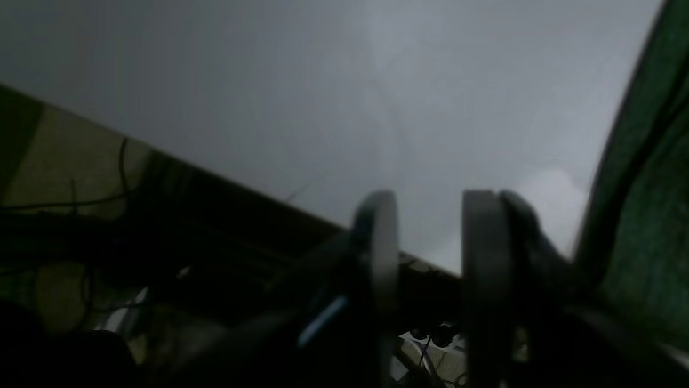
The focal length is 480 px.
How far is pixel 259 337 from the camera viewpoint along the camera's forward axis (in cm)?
7.1

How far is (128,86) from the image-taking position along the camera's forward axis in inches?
7.62

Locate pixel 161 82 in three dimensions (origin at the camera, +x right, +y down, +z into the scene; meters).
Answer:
(-0.062, -0.038, 0.192)

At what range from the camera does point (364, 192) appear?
0.172 metres

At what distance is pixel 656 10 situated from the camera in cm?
16.3

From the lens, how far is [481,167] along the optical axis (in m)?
0.166

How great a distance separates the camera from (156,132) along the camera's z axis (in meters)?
0.189

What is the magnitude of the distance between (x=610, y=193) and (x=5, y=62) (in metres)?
0.220

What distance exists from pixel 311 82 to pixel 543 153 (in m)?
0.086

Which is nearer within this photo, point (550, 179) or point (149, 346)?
point (550, 179)

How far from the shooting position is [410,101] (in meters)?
0.174

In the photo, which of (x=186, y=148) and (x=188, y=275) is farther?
(x=188, y=275)

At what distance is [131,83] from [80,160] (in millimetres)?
848

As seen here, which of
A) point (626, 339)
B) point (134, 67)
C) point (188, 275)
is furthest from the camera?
point (188, 275)

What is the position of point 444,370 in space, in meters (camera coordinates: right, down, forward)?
(0.181, 0.323, 0.841)

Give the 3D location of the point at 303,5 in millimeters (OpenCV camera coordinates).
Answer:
(-13, -66, 187)

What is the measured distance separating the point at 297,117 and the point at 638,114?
0.121 meters

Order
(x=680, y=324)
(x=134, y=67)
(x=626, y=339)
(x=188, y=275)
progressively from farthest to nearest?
(x=188, y=275) → (x=134, y=67) → (x=680, y=324) → (x=626, y=339)

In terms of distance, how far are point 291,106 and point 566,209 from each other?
10.4 centimetres

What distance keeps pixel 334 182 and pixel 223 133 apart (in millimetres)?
43

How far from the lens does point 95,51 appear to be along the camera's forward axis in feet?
0.649

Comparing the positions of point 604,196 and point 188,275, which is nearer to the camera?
point 604,196

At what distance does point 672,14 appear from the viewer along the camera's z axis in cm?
16.1
